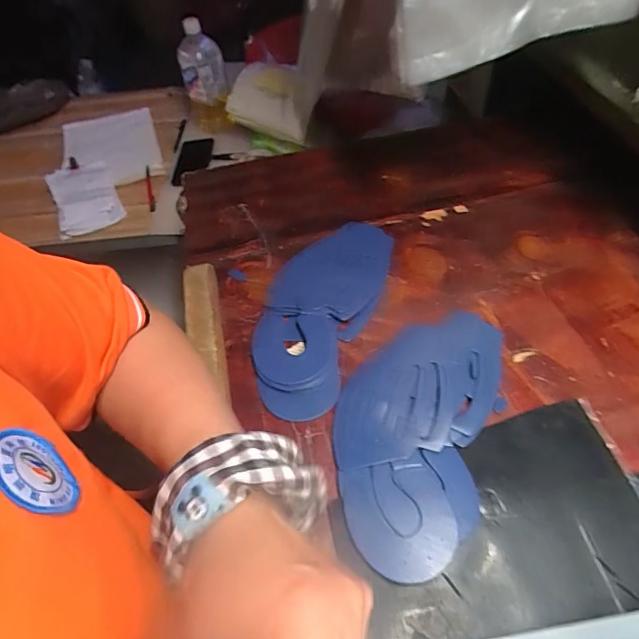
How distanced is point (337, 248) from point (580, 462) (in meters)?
0.322

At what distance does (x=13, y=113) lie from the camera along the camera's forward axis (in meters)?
1.199

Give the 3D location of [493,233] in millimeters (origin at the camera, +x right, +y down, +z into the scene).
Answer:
(208, -103, 535)

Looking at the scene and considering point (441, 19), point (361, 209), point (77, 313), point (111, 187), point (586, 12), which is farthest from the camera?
point (111, 187)

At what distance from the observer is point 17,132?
117.7 centimetres

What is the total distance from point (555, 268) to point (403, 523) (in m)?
0.336

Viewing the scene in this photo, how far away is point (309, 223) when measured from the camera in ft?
1.877

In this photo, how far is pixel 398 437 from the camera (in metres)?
0.382

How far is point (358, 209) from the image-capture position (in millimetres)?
576

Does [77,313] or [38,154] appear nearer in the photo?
[77,313]

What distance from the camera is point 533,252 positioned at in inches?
20.22

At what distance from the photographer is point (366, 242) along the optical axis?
0.532 m

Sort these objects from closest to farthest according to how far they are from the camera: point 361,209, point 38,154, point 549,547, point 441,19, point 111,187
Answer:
point 549,547
point 441,19
point 361,209
point 111,187
point 38,154

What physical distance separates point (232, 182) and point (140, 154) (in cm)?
52.0

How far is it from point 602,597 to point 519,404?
15.1cm

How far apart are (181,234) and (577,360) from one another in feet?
2.334

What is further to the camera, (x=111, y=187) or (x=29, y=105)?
(x=29, y=105)

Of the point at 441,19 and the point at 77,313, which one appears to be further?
the point at 441,19

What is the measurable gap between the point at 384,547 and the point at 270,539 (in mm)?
169

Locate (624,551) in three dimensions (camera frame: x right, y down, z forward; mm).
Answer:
(224, 170, 327)

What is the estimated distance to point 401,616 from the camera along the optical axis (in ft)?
1.021

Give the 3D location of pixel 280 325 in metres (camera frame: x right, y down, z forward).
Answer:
(-0.041, 0.006, 0.462)

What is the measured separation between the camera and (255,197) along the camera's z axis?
1.975ft
